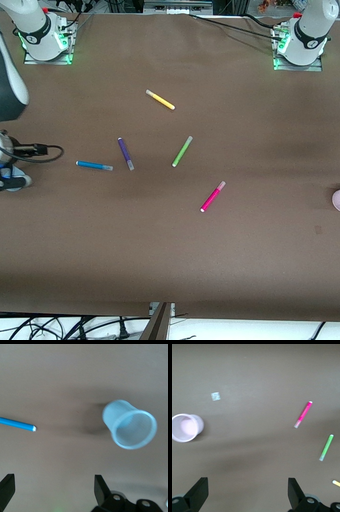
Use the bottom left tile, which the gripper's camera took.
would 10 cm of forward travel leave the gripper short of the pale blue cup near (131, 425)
Yes.
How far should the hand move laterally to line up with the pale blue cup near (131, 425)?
Something like 0.187 m to the right.
